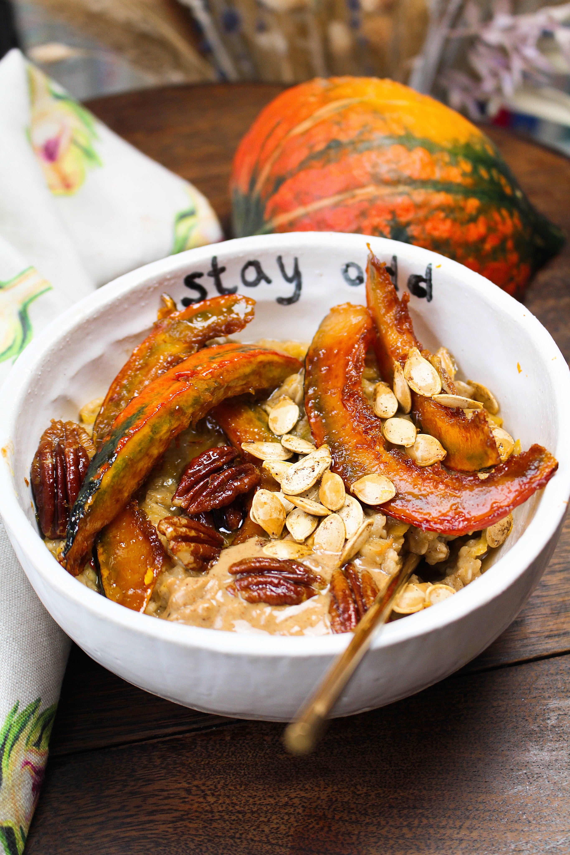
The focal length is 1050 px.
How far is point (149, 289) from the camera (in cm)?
33.5
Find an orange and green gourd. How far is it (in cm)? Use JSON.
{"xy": [387, 177], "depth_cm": 39.1}
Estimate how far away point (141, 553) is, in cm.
29.1
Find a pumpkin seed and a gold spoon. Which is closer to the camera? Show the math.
Pumpkin seed: at (402, 388), depth: about 31.0 cm
Gold spoon: at (343, 667), depth: about 24.4 cm
Comparison: 24.4 < 31.0
Closer: gold spoon
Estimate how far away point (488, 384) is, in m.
0.334
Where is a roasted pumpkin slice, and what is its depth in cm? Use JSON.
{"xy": [372, 452], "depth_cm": 30.1}
